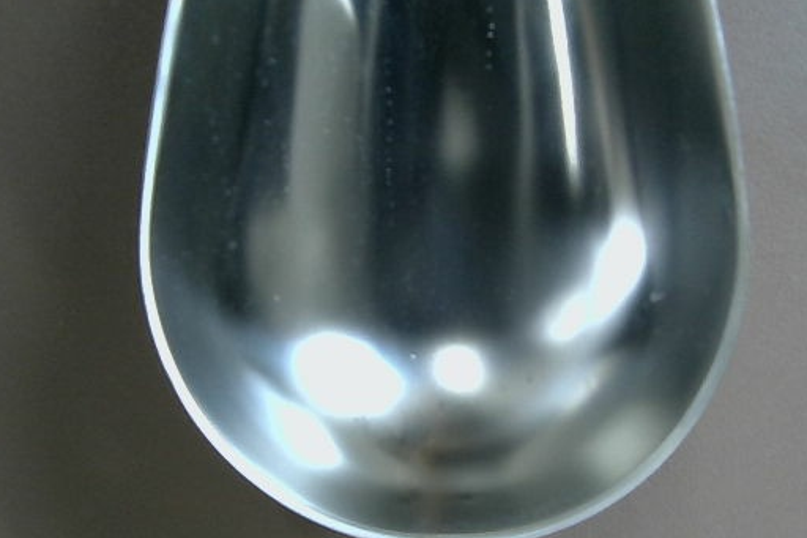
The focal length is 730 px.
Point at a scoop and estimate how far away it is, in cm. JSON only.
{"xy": [443, 243], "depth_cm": 13.6}
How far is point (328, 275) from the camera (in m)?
0.135
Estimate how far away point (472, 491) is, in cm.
12.8
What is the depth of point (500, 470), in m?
0.130
